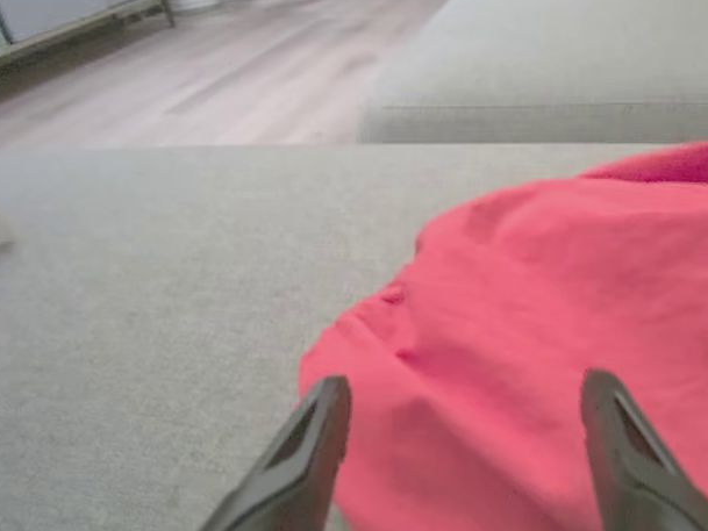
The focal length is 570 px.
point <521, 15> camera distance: 28.1 inches
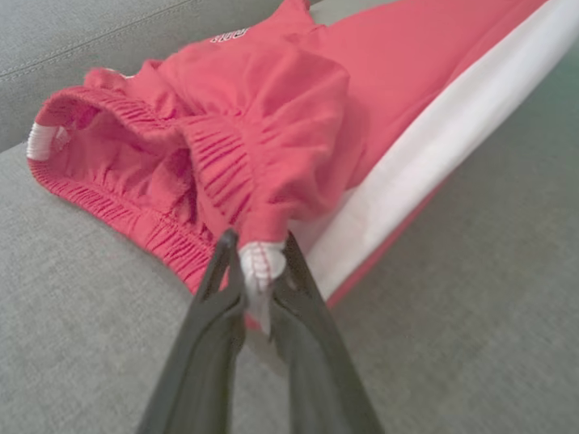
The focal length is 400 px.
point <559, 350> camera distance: 6.0 inches
